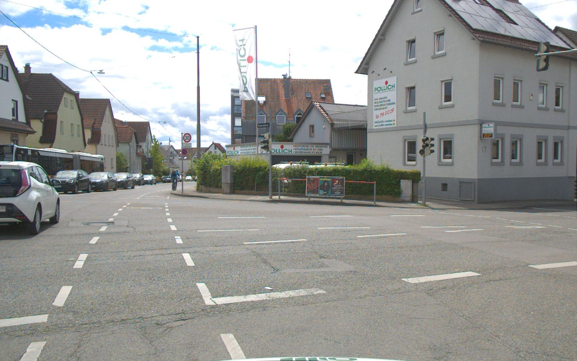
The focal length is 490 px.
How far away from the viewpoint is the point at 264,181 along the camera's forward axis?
27130mm

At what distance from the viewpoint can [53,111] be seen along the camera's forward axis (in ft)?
162

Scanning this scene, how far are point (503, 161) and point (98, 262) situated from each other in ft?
80.2

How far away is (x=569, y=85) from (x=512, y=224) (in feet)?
64.1

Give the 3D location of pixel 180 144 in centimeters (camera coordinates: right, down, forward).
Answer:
(-722, -203, 3107)

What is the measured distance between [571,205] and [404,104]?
10.8m

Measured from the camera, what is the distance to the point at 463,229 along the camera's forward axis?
506 inches

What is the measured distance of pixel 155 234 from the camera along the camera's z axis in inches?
405

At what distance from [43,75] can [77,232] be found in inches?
1946

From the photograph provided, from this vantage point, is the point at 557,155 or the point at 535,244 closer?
the point at 535,244

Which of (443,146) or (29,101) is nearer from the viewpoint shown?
(443,146)

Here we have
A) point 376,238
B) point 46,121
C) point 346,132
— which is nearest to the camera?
point 376,238

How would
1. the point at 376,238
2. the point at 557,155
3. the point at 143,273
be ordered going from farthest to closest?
the point at 557,155 > the point at 376,238 > the point at 143,273

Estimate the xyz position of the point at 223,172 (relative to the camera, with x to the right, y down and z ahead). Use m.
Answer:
(-4.14, -0.28, 28.71)

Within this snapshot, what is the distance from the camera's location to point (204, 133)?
103 ft

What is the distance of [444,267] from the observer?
26.7 ft

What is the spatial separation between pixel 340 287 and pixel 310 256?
199 centimetres

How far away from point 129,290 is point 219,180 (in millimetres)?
24438

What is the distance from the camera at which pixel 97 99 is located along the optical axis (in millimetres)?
67684

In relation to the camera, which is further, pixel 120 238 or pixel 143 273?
pixel 120 238

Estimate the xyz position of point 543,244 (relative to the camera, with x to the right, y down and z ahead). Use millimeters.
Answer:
(5774, 1475, 11211)

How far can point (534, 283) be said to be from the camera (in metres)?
7.26

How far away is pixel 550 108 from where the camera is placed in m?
28.9
